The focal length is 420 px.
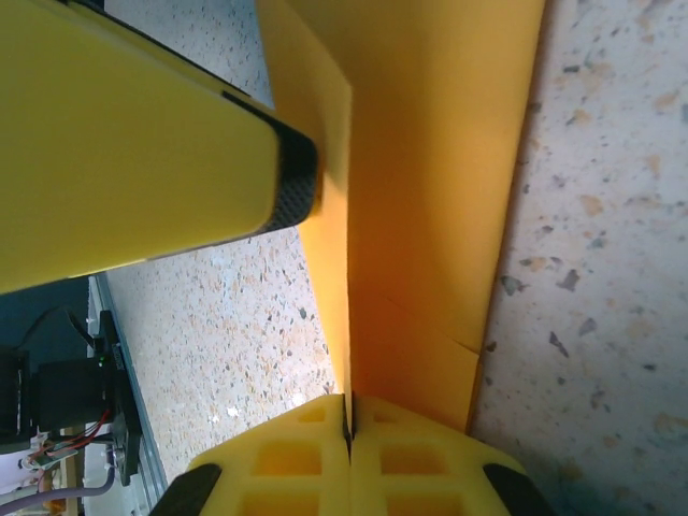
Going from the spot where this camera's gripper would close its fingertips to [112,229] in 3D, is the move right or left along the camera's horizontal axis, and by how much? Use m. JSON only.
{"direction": "left", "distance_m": 0.029}

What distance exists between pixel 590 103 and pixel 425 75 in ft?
0.098

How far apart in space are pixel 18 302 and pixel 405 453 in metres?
0.754

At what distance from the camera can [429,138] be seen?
7.9 cm

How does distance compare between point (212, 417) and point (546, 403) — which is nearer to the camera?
point (546, 403)

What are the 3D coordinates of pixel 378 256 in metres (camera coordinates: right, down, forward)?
(0.007, -0.001, 0.089)

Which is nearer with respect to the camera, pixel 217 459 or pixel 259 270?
pixel 217 459

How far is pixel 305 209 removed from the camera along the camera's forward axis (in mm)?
71

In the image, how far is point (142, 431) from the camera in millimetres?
344

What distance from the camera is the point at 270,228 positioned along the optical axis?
6.4cm

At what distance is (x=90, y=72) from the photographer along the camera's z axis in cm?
4.4

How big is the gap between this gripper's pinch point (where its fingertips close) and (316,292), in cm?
3.7

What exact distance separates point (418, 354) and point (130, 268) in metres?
0.359

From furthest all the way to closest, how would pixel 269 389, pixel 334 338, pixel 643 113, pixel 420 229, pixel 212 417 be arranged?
pixel 212 417, pixel 269 389, pixel 334 338, pixel 420 229, pixel 643 113

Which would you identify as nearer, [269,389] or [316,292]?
[316,292]

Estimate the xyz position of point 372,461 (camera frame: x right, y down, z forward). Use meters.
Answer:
(0.004, 0.030, 0.063)

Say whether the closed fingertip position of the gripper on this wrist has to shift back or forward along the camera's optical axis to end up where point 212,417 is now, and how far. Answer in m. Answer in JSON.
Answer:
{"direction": "forward", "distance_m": 0.105}

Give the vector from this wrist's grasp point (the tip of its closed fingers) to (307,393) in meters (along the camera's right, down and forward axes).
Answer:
(-0.013, 0.005, 0.034)

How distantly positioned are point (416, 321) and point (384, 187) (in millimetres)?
28

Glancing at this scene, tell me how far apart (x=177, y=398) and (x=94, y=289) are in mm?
465

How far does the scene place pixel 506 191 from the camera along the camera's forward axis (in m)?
0.070

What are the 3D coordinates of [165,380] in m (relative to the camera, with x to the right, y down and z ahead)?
(-0.118, 0.077, 0.273)

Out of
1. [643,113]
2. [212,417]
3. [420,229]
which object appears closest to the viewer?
[643,113]

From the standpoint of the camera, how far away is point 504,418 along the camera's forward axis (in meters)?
0.073

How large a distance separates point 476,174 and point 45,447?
1.479 ft

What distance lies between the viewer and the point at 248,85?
0.520ft

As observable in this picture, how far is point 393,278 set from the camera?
0.289ft
